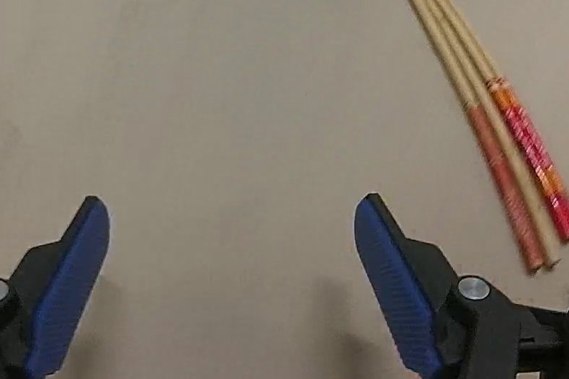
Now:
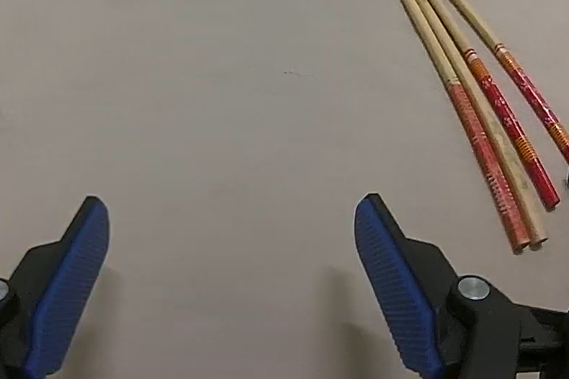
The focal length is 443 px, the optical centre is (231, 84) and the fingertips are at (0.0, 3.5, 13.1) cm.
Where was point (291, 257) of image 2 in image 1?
[294, 269]
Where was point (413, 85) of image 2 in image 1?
[428, 104]
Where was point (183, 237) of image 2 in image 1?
[186, 249]
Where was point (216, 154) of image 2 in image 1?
[226, 168]
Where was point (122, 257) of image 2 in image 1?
[123, 269]
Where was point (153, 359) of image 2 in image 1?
[152, 368]
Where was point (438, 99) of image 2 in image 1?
[455, 120]
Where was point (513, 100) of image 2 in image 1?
[532, 124]
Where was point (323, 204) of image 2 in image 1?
[326, 216]
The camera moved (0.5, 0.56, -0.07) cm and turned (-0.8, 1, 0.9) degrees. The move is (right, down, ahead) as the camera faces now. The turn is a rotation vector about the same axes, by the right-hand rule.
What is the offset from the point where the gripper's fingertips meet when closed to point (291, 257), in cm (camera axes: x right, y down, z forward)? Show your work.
In image 1: (294, 269)
Lens distortion: too large to triangulate
Estimated depth ≈ 13.4 cm
Right of the camera ≈ 1.9 cm
Down from the camera ≈ 5.6 cm
From the fingertips = (right, down, depth) - fingertips = (1.9, 5.6, 13.4) - (0.0, 3.5, 13.1) = (1.9, 2.1, 0.3) cm
Between the fingers? no
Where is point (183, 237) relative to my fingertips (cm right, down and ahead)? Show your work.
In image 1: (186, 249)
Lens distortion: too large to triangulate
Estimated depth ≈ 13.8 cm
Right of the camera ≈ -1.6 cm
Down from the camera ≈ 5.0 cm
From the fingertips = (right, down, depth) - fingertips = (-1.6, 5.0, 13.8) - (0.0, 3.5, 13.1) = (-1.6, 1.5, 0.7) cm
Between the fingers? maybe
